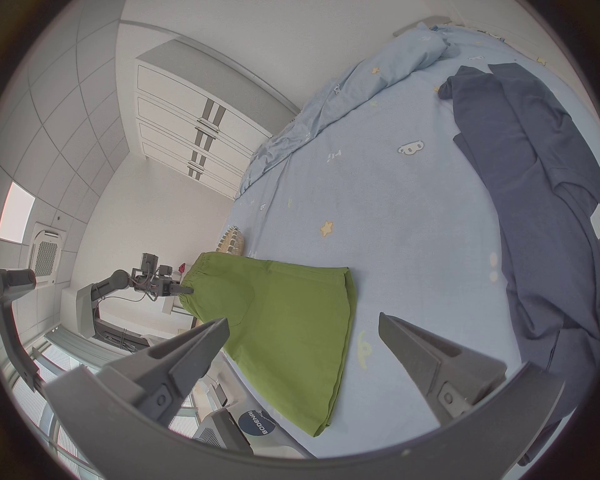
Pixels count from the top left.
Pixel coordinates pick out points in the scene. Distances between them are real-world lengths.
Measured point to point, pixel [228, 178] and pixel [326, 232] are two hundred eleven centimetres apart.
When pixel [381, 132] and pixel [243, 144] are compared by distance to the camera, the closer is pixel [381, 132].
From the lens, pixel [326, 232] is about thirty-four centimetres away.
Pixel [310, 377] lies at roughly twenty-one centimetres from the camera.
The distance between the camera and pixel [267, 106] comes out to one hundred twenty-four centimetres.
